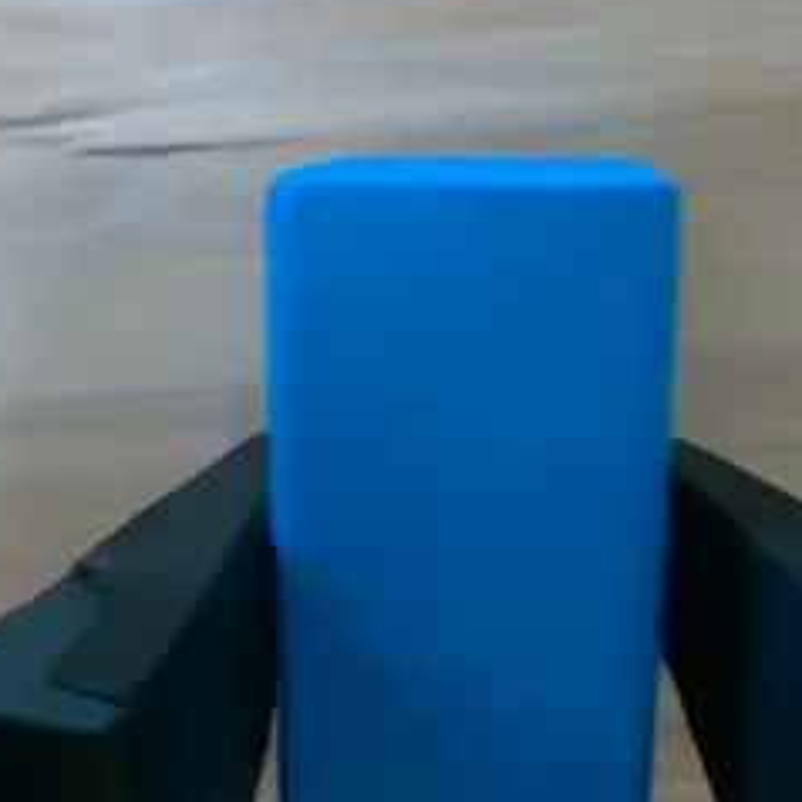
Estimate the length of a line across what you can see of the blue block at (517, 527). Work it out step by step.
True span: about 2.9 cm
Edge pixels: (274, 527), (665, 527)
Apparent span = 665 - 274 = 391 px
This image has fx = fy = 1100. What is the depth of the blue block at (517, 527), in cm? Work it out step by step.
Distance = focal length * true span / apparent span = 1100 * 2.9 / 391 = 8.2 cm
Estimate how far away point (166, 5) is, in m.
0.108
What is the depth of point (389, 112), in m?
0.108
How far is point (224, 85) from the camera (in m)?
0.109
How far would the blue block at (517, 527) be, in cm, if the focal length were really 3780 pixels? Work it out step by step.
Distance = focal length * true span / apparent span = 3780 * 2.9 / 391 = 28.0 cm
